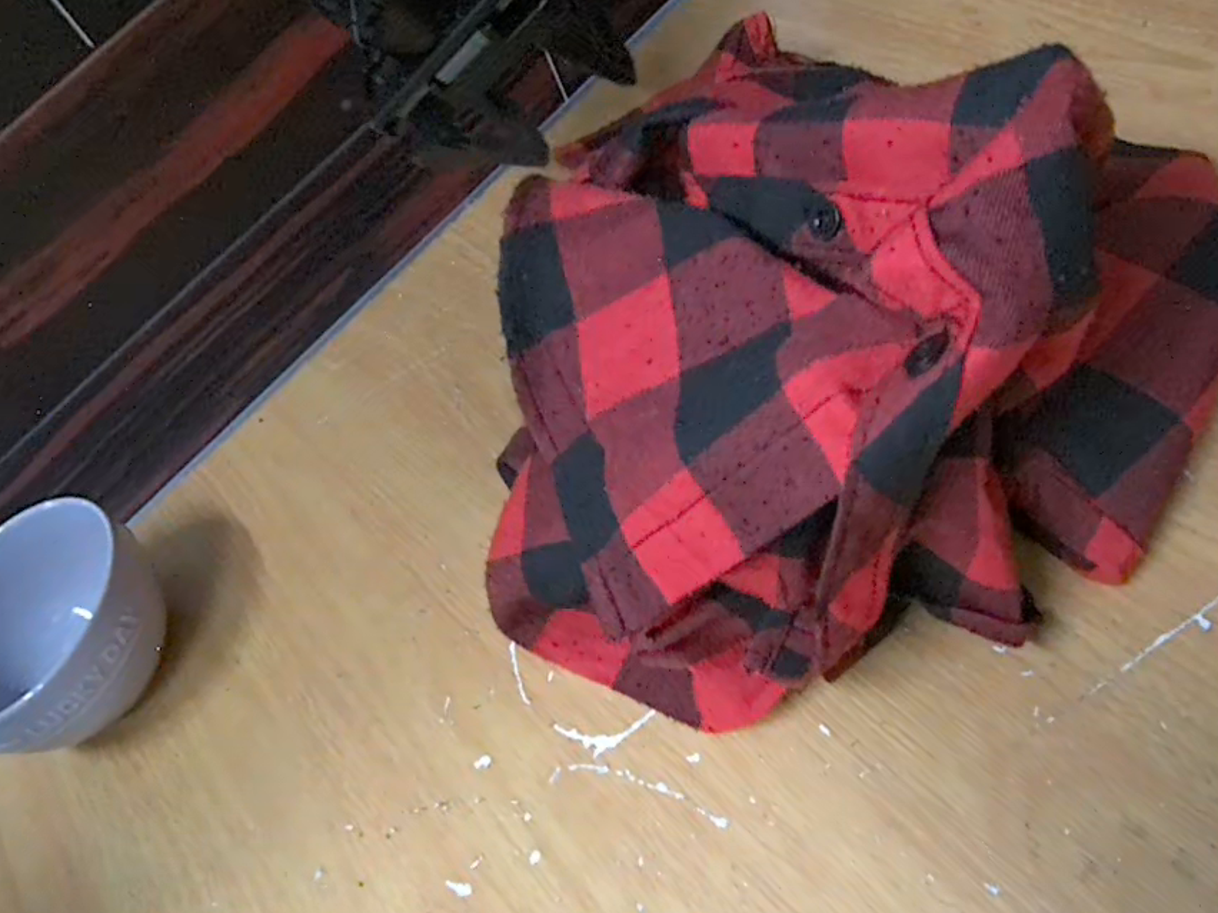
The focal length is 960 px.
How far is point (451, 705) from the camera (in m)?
0.392
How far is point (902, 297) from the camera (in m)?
0.248
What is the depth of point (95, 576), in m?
0.463
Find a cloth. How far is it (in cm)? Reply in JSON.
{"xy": [875, 315], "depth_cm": 25.4}
